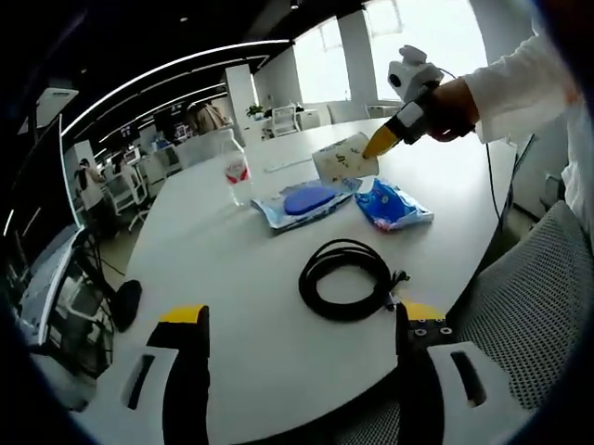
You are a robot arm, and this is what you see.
Report the depth value at pixel (x=265, y=323).
=> 19.7 centimetres
Pixel (x=345, y=249) nearer to the lens than pixel (x=355, y=132)? True or false?
=> true
Check if pixel (x=156, y=209) is closer to camera than pixel (x=421, y=120). True or false?
=> false
Next, the distance between pixel (x=345, y=249) and pixel (x=355, y=132).
=> 89.9 centimetres
Find the distance between pixel (x=243, y=87) and the camera.
=> 459.1 centimetres
